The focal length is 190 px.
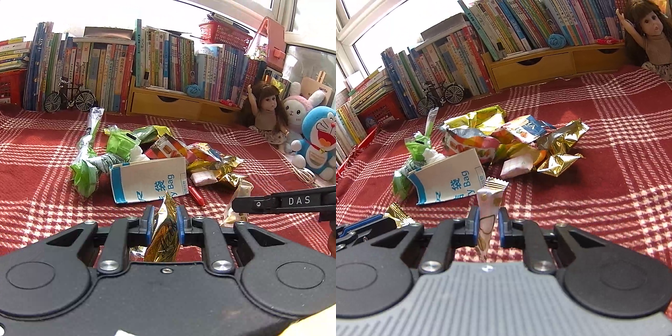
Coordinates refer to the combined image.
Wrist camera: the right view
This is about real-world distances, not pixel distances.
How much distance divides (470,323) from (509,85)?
0.583m

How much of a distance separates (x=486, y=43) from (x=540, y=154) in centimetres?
45.6

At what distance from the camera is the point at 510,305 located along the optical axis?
4.1cm

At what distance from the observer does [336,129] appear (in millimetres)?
517

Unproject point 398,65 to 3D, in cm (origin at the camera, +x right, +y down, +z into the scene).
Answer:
(-36.0, -35.9, 52.5)

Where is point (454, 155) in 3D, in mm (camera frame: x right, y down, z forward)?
(-66, -17, 255)

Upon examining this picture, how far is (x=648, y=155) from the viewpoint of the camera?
0.690 ft

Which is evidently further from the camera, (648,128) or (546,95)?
(546,95)

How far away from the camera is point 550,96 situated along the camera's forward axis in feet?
1.364

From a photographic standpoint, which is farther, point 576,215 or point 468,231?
point 576,215

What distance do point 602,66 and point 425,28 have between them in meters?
0.581

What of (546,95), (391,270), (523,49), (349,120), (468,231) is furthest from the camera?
(349,120)

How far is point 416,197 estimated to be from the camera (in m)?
0.290

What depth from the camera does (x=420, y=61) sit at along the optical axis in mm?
543

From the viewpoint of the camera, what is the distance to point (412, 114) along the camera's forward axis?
646mm

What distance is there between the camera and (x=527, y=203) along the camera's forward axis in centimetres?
22.3

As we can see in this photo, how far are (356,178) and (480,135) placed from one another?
435 mm
